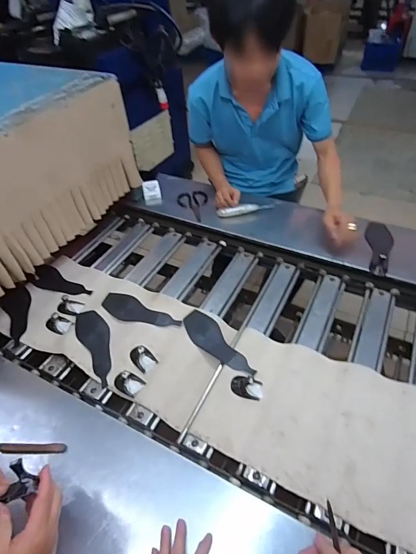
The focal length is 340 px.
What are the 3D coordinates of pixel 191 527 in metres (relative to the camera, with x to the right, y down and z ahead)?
(-0.029, 0.427, 0.584)

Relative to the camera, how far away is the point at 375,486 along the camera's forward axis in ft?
2.04

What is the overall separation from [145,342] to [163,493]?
0.35 meters

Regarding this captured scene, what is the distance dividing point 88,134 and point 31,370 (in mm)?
656

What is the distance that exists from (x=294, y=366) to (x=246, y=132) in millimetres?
763

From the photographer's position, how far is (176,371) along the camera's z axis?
2.679 feet

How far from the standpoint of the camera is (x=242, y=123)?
3.615 ft

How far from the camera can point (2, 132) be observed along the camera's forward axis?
2.511 feet

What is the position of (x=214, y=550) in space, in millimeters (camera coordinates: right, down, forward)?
(11, 448, 561)

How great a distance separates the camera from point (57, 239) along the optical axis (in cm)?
97.3

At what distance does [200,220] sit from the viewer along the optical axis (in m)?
1.22

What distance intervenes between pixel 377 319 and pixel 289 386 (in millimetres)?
317

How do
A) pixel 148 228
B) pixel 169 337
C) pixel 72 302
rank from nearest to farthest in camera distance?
pixel 169 337
pixel 72 302
pixel 148 228

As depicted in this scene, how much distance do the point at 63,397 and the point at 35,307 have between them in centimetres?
32.9

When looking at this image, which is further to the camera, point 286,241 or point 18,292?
point 286,241

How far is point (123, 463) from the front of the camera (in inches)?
25.81

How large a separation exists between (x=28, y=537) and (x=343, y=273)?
91.9 centimetres

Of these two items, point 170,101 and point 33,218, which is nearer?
point 33,218

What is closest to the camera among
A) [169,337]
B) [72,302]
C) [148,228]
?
[169,337]

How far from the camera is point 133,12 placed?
204.1 cm

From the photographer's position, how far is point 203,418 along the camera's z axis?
2.374 feet

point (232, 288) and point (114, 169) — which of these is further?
point (114, 169)

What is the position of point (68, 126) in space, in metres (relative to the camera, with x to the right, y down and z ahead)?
(-0.371, -0.401, 0.910)
